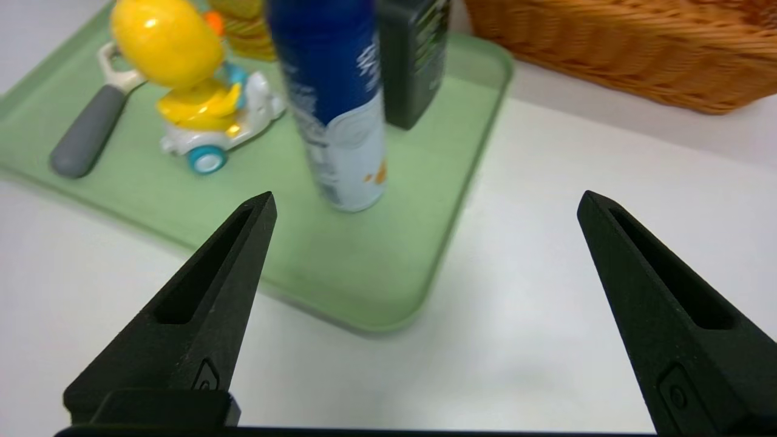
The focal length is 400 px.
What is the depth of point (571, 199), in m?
0.288
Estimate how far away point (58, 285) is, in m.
0.260
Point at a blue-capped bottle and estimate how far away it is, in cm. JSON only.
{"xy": [325, 34], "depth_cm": 15.0}
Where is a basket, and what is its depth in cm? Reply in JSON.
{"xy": [683, 52], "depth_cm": 26.8}
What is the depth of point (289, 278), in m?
0.261
